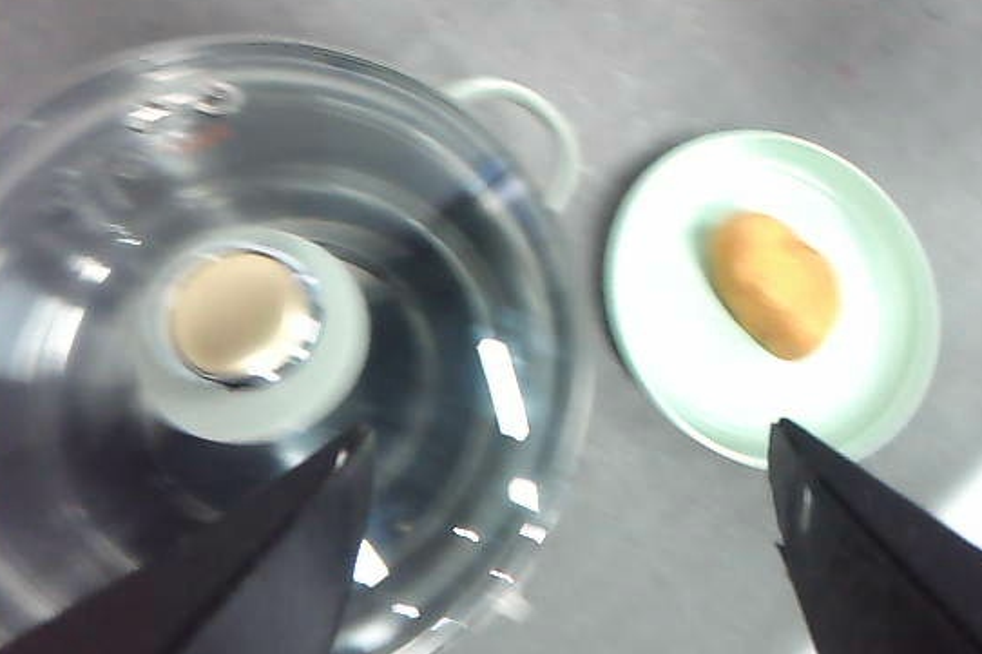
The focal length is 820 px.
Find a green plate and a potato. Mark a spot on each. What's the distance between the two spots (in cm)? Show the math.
Green plate: at (714, 383), depth ≈ 48.2 cm
Potato: at (774, 283), depth ≈ 45.6 cm
Gap in the image plane ≈ 6.6 cm
Depth gap = 48.2 − 45.6 = 2.6 cm
Distance = √(gap in the image plane² + depth gap²) = √(6.6² + 2.6²) = 7.1 cm
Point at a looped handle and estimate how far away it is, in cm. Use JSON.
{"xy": [477, 86], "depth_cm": 36.5}
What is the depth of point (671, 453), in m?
0.47
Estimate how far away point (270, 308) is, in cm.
24.9
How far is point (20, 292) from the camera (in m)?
0.32
